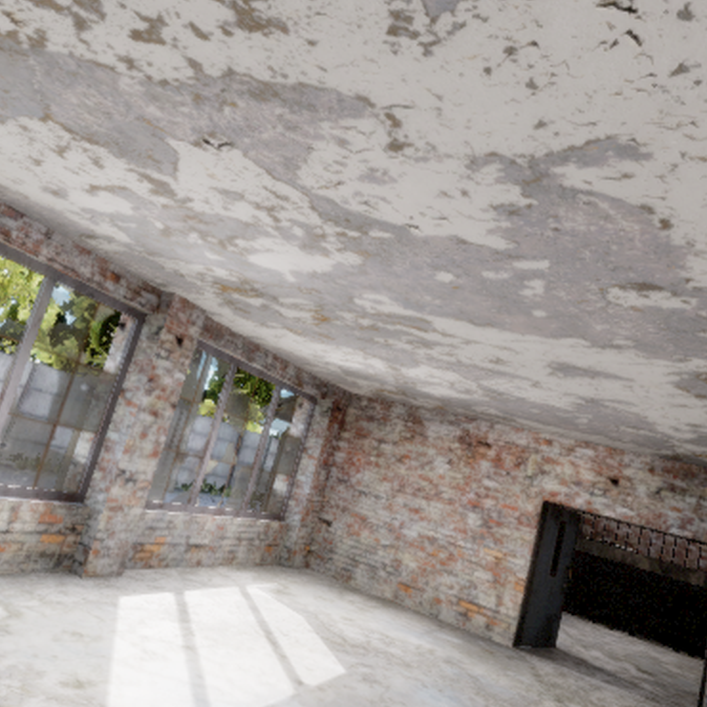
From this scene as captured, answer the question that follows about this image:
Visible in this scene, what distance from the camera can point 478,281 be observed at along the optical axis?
4.04 meters

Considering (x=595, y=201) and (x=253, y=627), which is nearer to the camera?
(x=595, y=201)

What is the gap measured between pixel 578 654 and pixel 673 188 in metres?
9.70

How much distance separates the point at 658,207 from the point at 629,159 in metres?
0.38

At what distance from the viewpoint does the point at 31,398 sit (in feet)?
71.2

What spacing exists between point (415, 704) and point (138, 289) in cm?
493

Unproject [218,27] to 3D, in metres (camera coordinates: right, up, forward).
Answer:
(-0.49, 1.18, 2.19)

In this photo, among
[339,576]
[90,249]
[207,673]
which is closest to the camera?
[207,673]

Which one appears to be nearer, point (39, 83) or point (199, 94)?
point (199, 94)

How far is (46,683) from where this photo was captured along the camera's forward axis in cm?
380

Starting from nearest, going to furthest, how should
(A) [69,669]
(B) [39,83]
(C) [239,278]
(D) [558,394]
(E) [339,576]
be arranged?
1. (B) [39,83]
2. (A) [69,669]
3. (C) [239,278]
4. (D) [558,394]
5. (E) [339,576]

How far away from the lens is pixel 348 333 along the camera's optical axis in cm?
652

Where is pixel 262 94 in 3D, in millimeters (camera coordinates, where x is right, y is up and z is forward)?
(-386, 1082, 2544)

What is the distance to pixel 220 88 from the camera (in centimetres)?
258

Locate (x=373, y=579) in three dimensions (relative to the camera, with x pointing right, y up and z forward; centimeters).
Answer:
(31, -377, 1019)

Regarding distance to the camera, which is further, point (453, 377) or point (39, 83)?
point (453, 377)

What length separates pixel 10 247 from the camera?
5.31 metres

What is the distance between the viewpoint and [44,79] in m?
2.86

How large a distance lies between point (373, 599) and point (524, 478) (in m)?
3.05

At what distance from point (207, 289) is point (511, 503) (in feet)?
19.9

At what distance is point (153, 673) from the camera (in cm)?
444

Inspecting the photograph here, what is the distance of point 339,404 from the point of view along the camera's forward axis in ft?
35.9

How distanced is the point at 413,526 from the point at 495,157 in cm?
846
